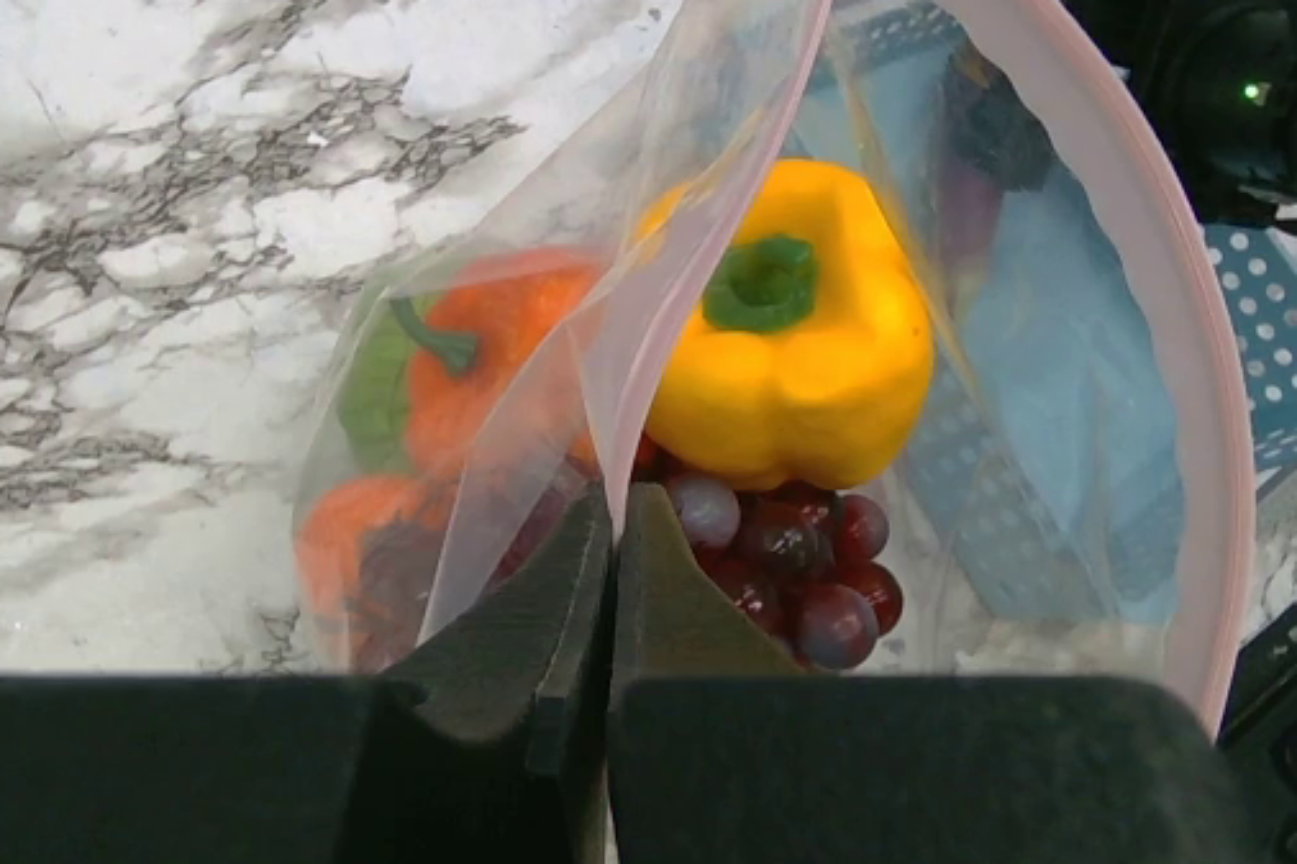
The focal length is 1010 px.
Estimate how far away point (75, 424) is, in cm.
36.1
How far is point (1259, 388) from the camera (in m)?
0.51
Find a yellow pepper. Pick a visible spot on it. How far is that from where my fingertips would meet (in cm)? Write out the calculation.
Where the fingertips would meet: at (624, 506), depth ≈ 14.9 cm
Yellow pepper: at (801, 367), depth ≈ 21.3 cm
Forward = object depth − fingertip depth = 21.3 − 14.9 = 6.4 cm
Right of the fingertips ≈ 3.4 cm
Down from the fingertips ≈ -2.1 cm
Total distance = √(forward² + right² + down²) = √(6.4² + 3.4² + (-2.1)²) = 7.5 cm
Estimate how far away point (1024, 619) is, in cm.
45.5
